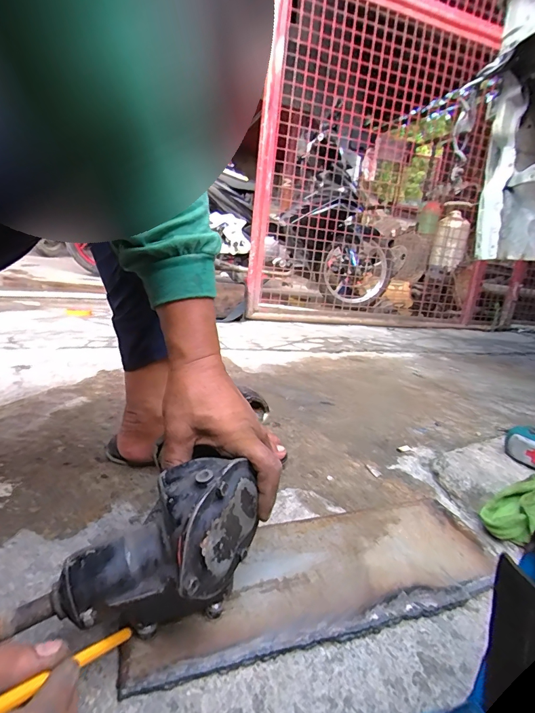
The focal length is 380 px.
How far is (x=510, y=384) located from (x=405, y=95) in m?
1.348

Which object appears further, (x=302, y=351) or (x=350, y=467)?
(x=302, y=351)

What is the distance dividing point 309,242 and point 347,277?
471mm

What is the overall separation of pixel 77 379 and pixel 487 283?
99.87 inches

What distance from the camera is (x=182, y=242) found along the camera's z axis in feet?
1.065

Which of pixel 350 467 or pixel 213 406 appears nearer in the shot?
pixel 213 406

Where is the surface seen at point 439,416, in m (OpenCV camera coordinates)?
(0.389, 0.135, 0.859)

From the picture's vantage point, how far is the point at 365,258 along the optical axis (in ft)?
7.065

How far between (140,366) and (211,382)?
181 millimetres

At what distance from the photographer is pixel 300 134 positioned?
165.4 centimetres

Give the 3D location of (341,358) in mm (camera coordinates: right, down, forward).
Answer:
(245, 6, 1254)

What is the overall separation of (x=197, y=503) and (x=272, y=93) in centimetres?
177.4

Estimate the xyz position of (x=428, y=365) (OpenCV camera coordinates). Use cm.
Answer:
(55.3, 3.1, 129.7)

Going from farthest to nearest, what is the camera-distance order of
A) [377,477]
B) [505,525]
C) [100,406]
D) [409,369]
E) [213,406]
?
[409,369], [100,406], [377,477], [505,525], [213,406]

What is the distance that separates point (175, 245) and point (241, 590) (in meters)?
0.311

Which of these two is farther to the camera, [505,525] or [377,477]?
[377,477]

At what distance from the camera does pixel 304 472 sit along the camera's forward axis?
552 mm

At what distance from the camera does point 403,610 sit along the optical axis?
1.118ft

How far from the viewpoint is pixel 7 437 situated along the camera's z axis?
1.832 feet

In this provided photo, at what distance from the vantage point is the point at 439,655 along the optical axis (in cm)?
31.6

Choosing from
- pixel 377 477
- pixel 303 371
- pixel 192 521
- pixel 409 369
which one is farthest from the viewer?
pixel 409 369

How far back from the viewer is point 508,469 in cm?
55.1

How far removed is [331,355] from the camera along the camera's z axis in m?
1.265
